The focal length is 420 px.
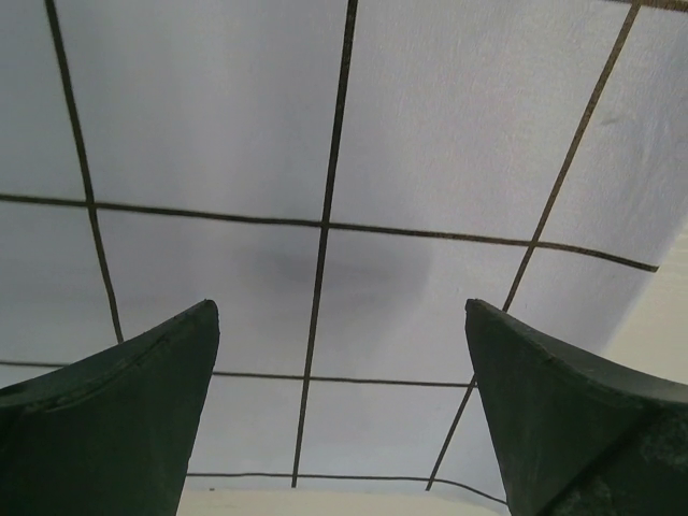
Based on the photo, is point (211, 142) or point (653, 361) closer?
point (211, 142)

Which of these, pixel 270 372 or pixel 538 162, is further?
pixel 270 372

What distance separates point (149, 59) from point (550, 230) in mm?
153

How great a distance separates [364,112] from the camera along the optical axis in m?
0.136

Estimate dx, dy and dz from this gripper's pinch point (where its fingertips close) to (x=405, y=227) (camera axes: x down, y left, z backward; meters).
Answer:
(-0.031, -0.025, -0.011)

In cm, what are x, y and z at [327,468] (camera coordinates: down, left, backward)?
(12.3, 1.2, -24.5)

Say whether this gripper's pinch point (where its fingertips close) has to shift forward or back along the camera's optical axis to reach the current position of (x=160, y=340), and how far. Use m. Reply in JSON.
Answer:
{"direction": "back", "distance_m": 0.044}

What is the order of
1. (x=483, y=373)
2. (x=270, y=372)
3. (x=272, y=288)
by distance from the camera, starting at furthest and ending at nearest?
(x=270, y=372) → (x=272, y=288) → (x=483, y=373)

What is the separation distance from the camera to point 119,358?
9.3 cm

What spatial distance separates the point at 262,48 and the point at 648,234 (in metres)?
0.162

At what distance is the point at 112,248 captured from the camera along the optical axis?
0.521ft

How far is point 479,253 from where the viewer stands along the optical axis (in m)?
0.168

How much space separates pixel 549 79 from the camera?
0.133 meters

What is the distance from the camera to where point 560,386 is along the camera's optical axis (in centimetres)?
8.5

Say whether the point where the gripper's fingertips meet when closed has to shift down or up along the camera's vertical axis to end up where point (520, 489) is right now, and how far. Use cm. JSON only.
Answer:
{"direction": "down", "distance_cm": 4.0}

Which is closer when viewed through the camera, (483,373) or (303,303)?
(483,373)

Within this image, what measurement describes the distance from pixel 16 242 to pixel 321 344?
127 millimetres

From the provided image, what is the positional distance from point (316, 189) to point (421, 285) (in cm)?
6.1

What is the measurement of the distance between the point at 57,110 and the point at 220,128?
51mm

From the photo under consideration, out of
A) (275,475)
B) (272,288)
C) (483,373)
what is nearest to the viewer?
(483,373)

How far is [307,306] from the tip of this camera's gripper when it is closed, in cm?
3.3

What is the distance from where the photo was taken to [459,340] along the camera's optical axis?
0.194m

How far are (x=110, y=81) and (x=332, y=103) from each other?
0.225 feet

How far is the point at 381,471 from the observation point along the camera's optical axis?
0.818ft

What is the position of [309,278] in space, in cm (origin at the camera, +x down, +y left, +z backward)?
(0.8, 1.6, -17.1)

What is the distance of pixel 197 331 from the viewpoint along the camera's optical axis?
127 millimetres

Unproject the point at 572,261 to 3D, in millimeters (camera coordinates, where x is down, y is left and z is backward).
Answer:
(1, -93, -172)
